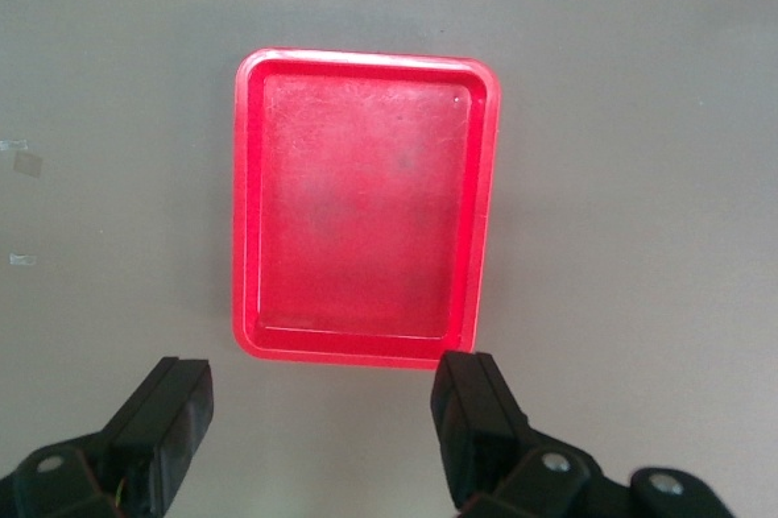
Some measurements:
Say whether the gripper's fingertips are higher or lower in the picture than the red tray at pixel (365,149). In the picture, the gripper's fingertips appear lower than the red tray at pixel (365,149).
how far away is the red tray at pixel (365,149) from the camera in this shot That's 54.5 centimeters.
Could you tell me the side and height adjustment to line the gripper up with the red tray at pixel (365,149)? Move 2.1 centimeters to the right and 7.3 centimeters up to align with the red tray at pixel (365,149).
